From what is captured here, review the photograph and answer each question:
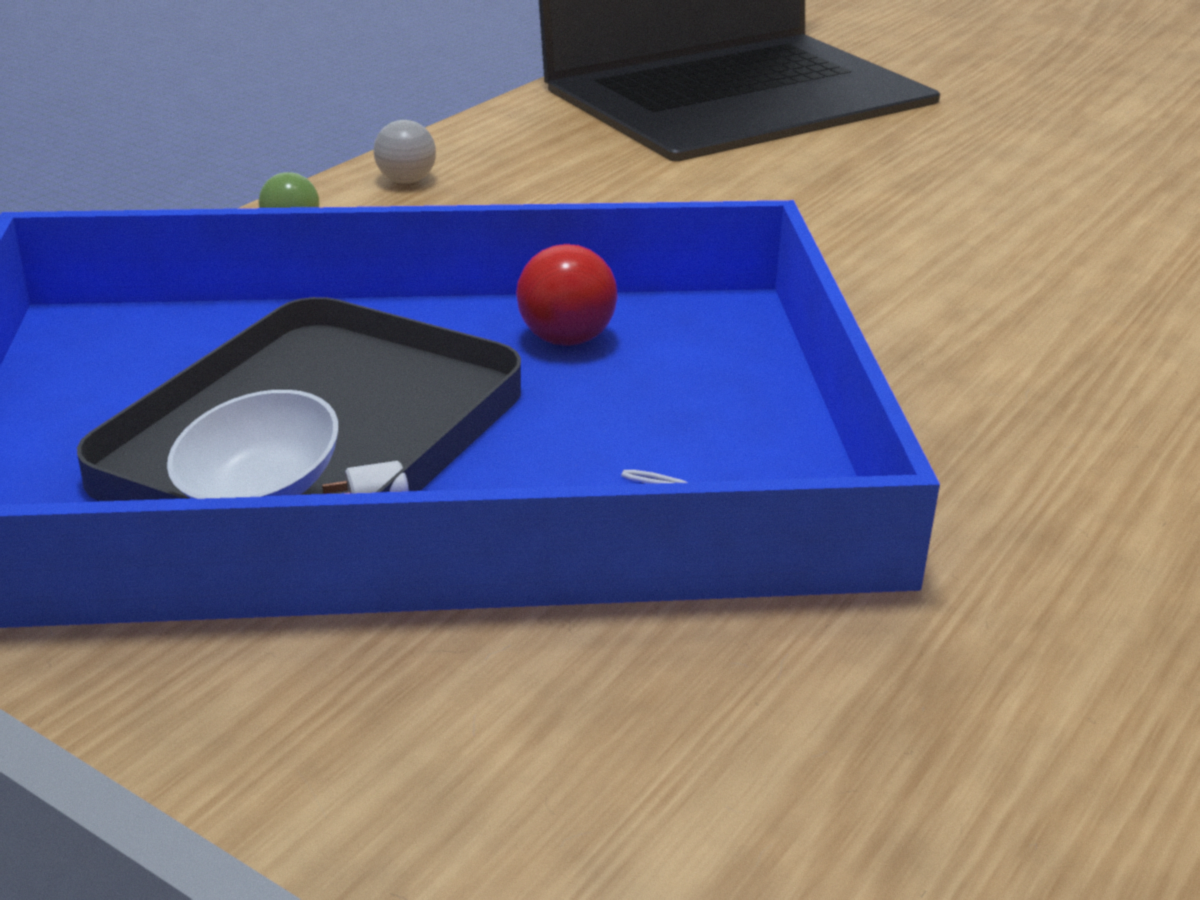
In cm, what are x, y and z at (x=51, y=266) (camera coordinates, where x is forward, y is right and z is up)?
(113.3, -41.4, 13.9)

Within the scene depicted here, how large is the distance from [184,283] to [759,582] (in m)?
0.541

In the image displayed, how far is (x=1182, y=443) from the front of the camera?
40.37 inches

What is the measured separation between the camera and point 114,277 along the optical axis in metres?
1.143

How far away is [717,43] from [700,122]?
238mm

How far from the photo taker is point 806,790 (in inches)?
29.15

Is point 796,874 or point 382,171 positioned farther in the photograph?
point 382,171

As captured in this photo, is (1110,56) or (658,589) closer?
(658,589)

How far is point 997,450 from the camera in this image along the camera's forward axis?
3.319 ft

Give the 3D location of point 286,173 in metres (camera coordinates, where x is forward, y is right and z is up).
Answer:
(1.256, -0.262, 0.232)

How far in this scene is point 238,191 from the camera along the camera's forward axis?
11.490 feet

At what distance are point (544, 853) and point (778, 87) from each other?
3.536 ft

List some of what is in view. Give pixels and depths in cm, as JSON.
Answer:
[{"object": "ball", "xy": [404, 151], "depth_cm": 133.6}, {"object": "bowl", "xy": [255, 446], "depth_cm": 92.6}]

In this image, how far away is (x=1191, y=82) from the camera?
167.5 centimetres

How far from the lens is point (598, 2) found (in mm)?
1589

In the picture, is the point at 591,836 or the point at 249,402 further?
the point at 249,402

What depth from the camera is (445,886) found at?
2.244 feet

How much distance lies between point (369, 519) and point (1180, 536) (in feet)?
1.641
